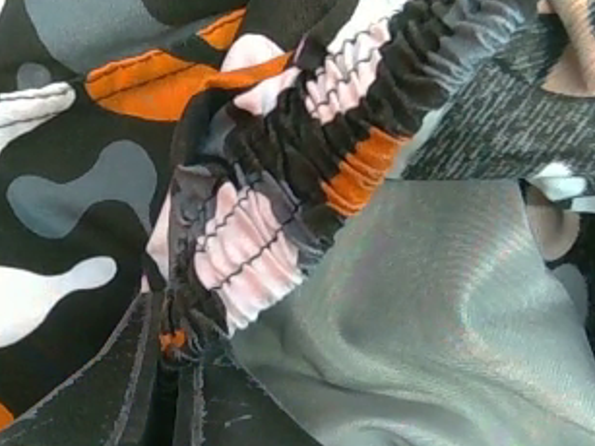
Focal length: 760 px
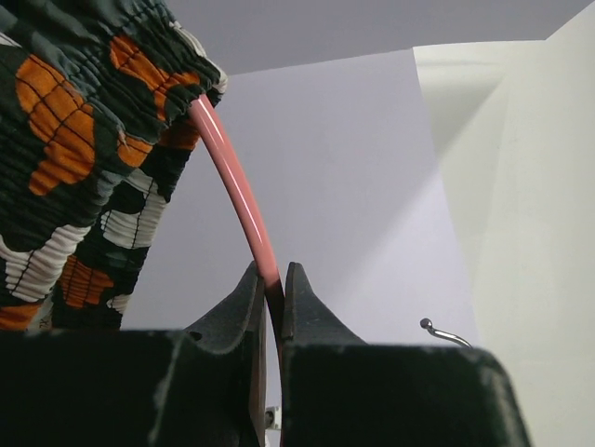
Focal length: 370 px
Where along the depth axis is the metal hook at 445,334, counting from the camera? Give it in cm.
about 74.0 centimeters
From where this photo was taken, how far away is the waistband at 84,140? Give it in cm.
about 8.8 centimeters
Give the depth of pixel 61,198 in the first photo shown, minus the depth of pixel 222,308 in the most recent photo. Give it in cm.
6.9 centimeters
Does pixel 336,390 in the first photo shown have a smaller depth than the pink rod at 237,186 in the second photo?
no
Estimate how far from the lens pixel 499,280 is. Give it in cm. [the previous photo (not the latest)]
about 15.2 centimeters
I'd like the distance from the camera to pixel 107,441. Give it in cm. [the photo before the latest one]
about 7.7 centimeters
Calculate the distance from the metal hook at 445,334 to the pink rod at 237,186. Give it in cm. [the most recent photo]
about 75.1 centimeters
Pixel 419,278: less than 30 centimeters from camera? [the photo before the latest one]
yes
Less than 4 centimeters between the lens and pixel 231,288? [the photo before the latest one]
no
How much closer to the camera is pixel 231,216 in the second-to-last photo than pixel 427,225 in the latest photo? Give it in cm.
66.3 centimeters
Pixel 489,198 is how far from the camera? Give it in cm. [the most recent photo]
about 86.0 centimeters
